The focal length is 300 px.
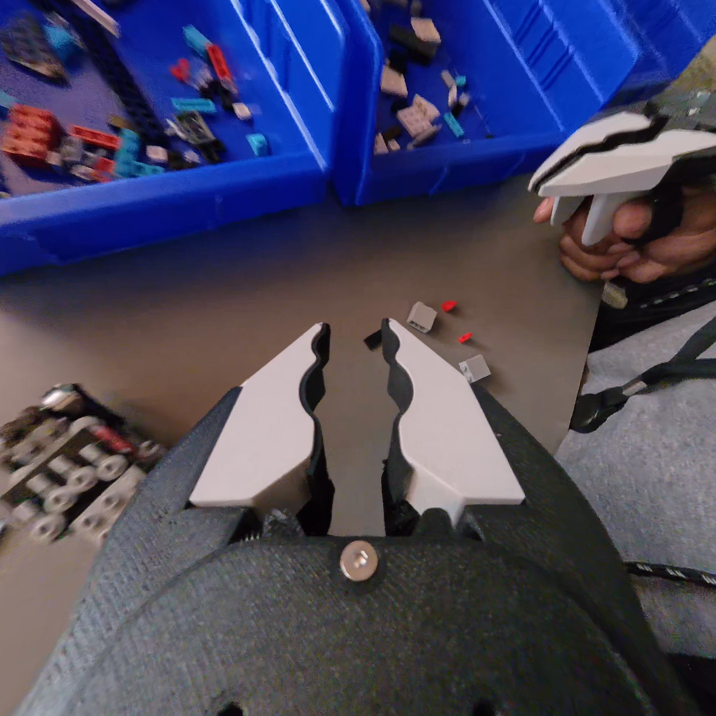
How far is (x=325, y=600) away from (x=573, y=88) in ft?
1.159

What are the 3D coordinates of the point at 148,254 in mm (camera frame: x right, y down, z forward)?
(-125, -62, 179)

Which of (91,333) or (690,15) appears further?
(690,15)

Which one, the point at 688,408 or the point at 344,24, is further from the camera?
the point at 688,408

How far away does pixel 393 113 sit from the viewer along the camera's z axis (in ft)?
0.865

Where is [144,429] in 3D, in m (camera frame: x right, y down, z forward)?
(-0.111, 0.037, 0.157)

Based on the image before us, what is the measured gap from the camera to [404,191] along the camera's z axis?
207mm

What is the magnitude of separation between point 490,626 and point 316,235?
21.9 cm

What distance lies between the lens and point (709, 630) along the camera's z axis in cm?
12.4

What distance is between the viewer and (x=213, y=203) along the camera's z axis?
0.496 ft

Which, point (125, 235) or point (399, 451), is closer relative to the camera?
point (399, 451)

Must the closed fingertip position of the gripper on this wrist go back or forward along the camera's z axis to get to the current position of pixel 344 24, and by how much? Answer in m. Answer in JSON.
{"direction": "back", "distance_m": 0.029}

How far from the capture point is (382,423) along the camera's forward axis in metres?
0.195

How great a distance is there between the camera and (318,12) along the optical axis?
0.425 ft

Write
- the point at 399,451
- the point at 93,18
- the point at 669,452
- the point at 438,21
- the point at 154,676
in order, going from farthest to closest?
1. the point at 438,21
2. the point at 93,18
3. the point at 669,452
4. the point at 399,451
5. the point at 154,676

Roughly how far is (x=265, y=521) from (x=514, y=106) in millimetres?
367

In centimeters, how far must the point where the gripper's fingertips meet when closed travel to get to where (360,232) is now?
10.8

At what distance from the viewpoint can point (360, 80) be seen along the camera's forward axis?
14.1 centimetres

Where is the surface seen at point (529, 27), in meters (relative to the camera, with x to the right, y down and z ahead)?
(0.138, -0.266, 0.241)

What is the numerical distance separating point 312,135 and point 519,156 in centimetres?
16.2

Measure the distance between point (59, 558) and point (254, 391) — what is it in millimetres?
136

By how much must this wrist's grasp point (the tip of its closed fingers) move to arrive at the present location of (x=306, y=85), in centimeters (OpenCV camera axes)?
(-2.6, -12.3, 0.1)

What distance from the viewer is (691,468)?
0.527ft

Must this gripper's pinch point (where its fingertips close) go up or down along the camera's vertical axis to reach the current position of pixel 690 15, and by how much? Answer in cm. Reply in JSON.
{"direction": "up", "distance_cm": 33.6}

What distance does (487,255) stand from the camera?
0.259 m

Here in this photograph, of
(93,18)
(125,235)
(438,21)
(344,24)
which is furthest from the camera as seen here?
(438,21)

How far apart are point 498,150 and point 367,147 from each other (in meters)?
0.115
